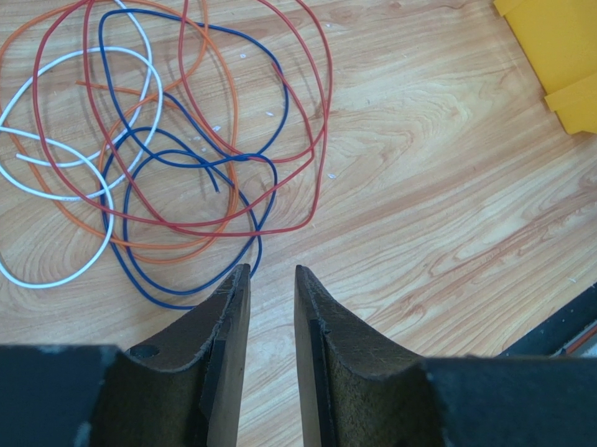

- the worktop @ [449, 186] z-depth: 0.296 metres
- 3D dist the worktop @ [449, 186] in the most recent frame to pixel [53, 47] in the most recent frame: 0.263 metres
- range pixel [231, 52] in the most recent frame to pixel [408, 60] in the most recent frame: 0.133 metres
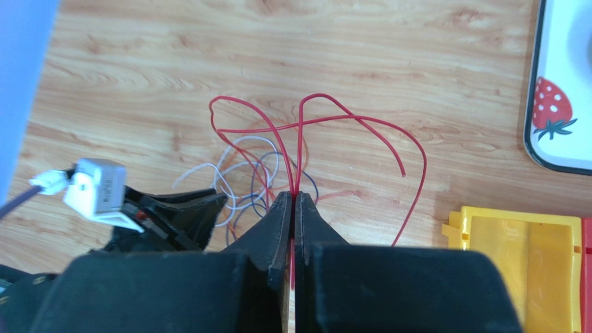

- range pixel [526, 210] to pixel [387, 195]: 0.182 metres
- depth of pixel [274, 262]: 0.067 metres
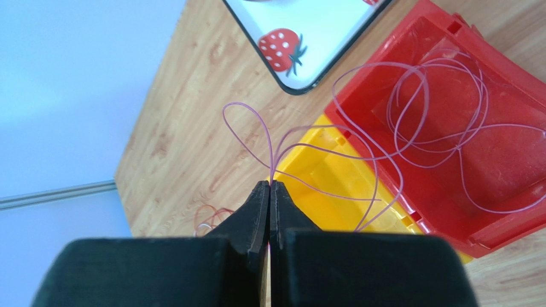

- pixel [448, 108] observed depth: 0.260 metres
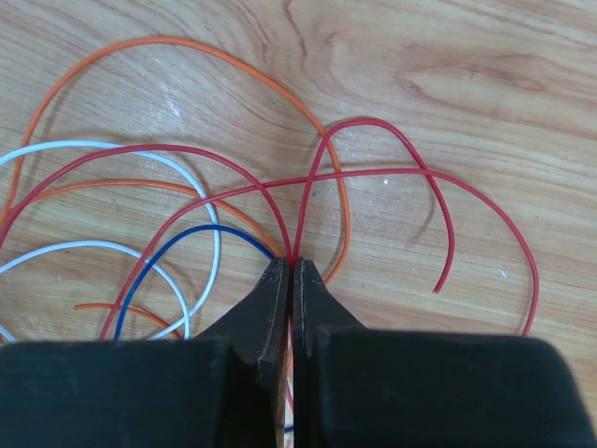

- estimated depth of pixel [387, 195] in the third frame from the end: 0.435 metres
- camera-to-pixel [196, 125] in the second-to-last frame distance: 0.582 metres
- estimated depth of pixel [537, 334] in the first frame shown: 0.318 metres
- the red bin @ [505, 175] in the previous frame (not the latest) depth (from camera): 0.236 metres
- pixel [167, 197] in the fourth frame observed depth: 0.140 metres
